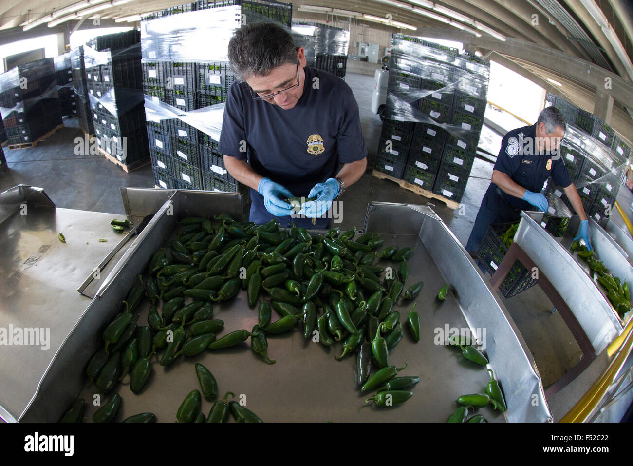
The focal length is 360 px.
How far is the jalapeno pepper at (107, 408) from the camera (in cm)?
127.7
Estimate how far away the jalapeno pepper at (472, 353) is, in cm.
160.2
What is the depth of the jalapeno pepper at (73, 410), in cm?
125.5
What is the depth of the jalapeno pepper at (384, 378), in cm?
144.2
